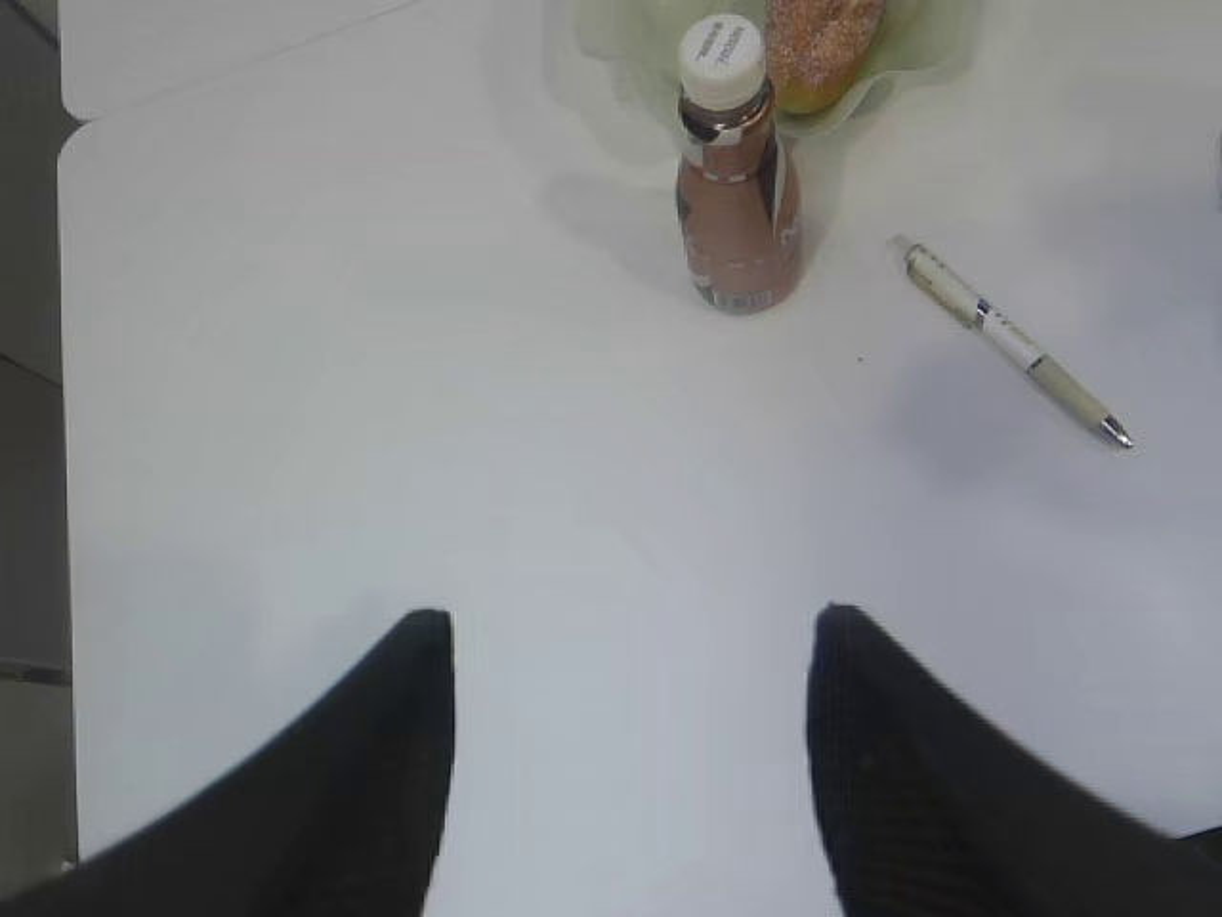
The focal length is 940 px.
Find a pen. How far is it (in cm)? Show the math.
Pixel: (927, 268)
Edges: (891, 240), (1132, 446)
Size in pixels = √((1132 − 891)² + (446 − 240)²) = 317 px
Actual size ≈ 15.1 cm
Distance from the camera = focal length × actual size ÷ size in pixels = 940 × 15.1 ÷ 317 = 44.8 cm
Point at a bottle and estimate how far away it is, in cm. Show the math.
Pixel: (736, 190)
Edges: (681, 166), (788, 162)
Size in pixels = √((788 − 681)² + (166 − 162)²) = 107 px
Actual size ≈ 4.6 cm
Distance from the camera = focal length × actual size ÷ size in pixels = 940 × 4.6 ÷ 107 = 40.4 cm
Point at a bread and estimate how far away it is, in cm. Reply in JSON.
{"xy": [821, 39], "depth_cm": 48.2}
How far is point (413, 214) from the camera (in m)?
0.557
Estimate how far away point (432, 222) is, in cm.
55.2
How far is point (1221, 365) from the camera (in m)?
0.433
